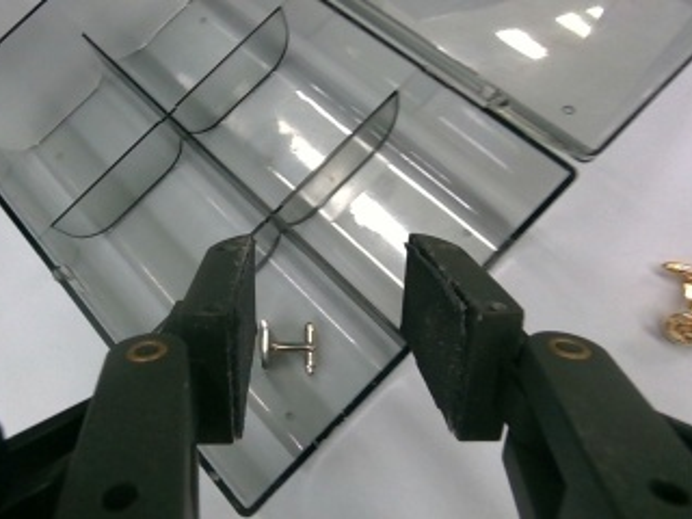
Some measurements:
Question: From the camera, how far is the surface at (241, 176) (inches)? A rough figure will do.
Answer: 7

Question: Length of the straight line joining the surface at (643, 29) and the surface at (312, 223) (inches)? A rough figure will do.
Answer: 6

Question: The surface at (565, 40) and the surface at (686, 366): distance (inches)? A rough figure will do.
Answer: 5

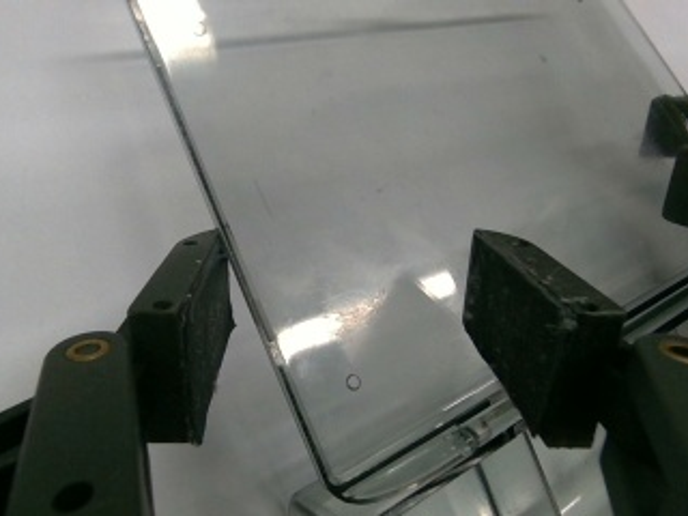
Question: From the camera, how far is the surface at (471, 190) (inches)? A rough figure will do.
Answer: 7

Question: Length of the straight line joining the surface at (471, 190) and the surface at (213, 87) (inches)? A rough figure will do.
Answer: 4

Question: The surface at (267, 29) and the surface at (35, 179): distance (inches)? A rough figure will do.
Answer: 3

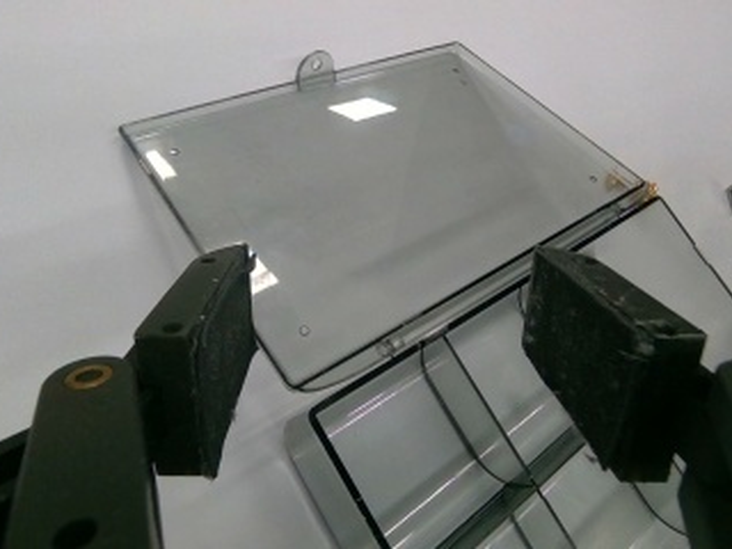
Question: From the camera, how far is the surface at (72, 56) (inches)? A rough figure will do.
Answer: 8

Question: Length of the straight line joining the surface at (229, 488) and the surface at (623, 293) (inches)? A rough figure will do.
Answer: 5

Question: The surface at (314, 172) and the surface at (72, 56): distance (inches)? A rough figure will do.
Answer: 4

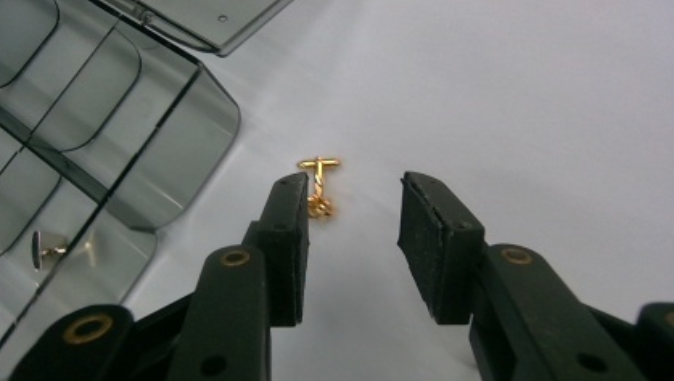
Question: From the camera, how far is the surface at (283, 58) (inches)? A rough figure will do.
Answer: 6

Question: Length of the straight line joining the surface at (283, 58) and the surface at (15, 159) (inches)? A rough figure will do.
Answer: 5

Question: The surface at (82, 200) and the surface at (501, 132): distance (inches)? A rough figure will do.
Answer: 7

